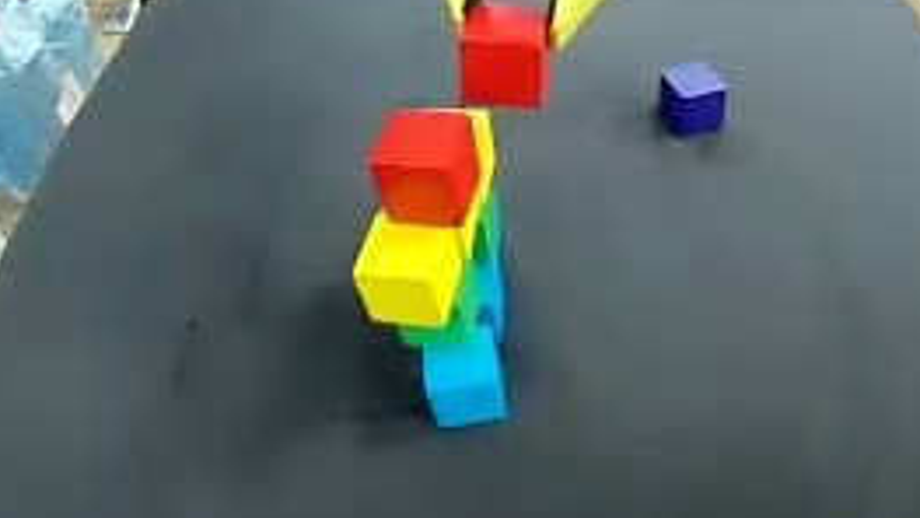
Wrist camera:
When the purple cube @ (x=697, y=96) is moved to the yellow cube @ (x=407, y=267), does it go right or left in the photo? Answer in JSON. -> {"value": "left"}
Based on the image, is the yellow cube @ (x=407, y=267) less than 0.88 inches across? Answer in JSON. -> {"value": false}
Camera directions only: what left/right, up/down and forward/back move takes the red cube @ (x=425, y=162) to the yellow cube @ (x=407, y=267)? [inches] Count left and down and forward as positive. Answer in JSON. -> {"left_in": 0.3, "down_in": 1.4, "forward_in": 0.5}
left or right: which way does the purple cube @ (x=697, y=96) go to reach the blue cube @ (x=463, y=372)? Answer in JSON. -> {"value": "left"}
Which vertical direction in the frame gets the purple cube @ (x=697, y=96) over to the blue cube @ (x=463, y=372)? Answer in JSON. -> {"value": "down"}
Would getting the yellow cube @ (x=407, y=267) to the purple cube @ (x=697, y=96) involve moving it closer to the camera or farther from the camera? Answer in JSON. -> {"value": "farther"}
